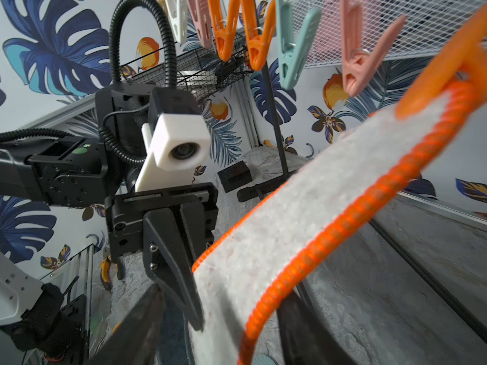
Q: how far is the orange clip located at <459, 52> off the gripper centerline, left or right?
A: Right by 7.2 centimetres.
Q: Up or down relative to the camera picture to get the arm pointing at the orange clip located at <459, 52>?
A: Up.
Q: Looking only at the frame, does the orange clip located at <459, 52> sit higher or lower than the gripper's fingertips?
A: Higher.
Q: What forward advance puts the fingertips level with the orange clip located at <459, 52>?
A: 1.0 centimetres.
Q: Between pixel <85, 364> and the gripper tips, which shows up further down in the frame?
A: Pixel <85, 364>.
